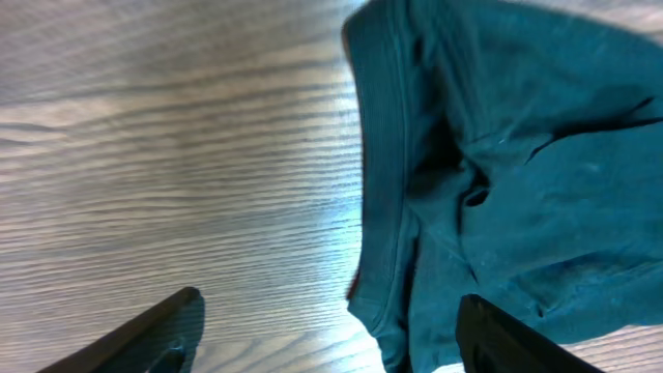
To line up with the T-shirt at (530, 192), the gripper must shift right.
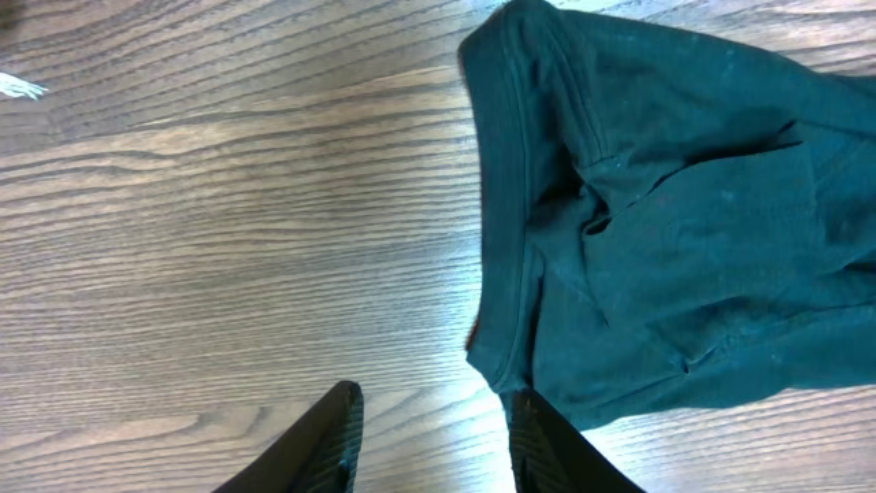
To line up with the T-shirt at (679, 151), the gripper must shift right.
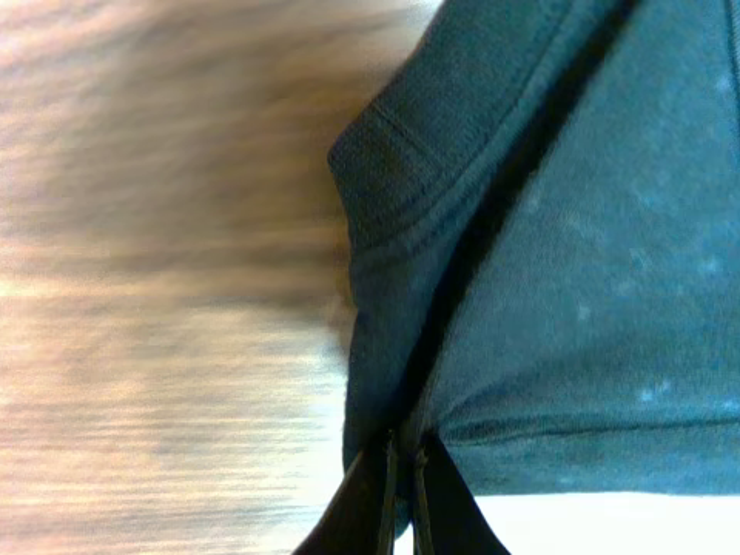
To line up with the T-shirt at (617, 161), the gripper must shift right.
